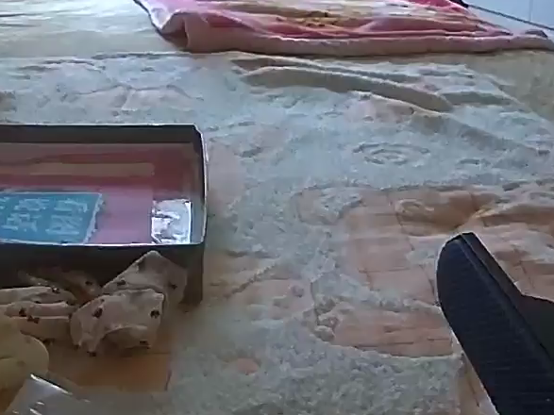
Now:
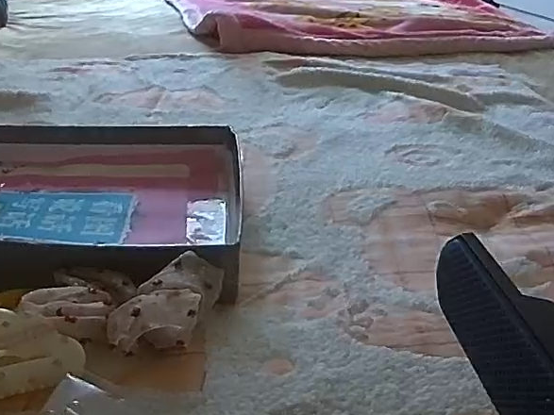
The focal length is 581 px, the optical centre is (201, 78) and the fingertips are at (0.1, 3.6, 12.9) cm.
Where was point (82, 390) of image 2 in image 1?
[46, 391]
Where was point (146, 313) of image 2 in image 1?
[109, 313]
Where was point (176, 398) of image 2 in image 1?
[142, 398]
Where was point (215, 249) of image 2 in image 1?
[180, 249]
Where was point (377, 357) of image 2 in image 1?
[343, 357]
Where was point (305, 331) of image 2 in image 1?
[271, 330]
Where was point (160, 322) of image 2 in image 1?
[123, 322]
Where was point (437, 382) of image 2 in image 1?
[405, 381]
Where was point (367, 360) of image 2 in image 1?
[334, 360]
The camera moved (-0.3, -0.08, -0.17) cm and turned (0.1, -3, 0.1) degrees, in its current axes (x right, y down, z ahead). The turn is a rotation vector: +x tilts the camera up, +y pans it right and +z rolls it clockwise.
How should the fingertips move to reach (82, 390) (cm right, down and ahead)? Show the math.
Match in image 1: (46, 391)
Lens distortion: too large to triangulate
Depth by eye ≈ 21.6 cm
Right of the camera ≈ -5.0 cm
Down from the camera ≈ 13.2 cm
From the fingertips = (right, down, depth) - fingertips = (-5.0, 13.2, 21.6) - (0.1, 3.6, 12.9) = (-5.1, 9.6, 8.7) cm
Between the fingers? no
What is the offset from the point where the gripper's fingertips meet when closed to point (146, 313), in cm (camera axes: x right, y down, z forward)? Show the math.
Match in image 1: (109, 313)
Lens distortion: too large to triangulate
Depth by eye ≈ 24.3 cm
Right of the camera ≈ -2.4 cm
Down from the camera ≈ 10.5 cm
From the fingertips = (right, down, depth) - fingertips = (-2.4, 10.5, 24.3) - (0.1, 3.6, 12.9) = (-2.5, 6.9, 11.4) cm
Between the fingers? no
